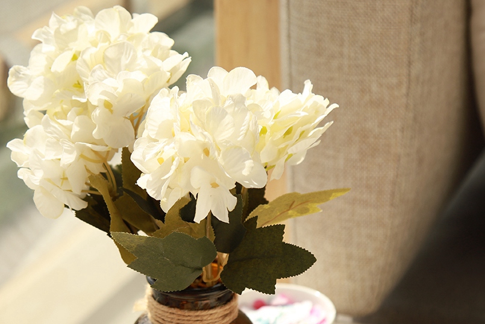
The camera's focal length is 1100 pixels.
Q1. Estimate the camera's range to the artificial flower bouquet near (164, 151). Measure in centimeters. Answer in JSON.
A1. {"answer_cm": 58.1}

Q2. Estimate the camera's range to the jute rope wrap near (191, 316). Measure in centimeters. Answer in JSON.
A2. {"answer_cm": 65.0}

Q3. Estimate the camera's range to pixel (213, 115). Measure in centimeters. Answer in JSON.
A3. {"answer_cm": 57.6}

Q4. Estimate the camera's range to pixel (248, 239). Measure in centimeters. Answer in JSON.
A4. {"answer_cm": 63.0}

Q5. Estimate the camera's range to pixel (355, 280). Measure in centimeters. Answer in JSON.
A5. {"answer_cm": 94.2}

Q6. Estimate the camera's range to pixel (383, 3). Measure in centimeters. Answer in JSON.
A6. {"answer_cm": 83.9}

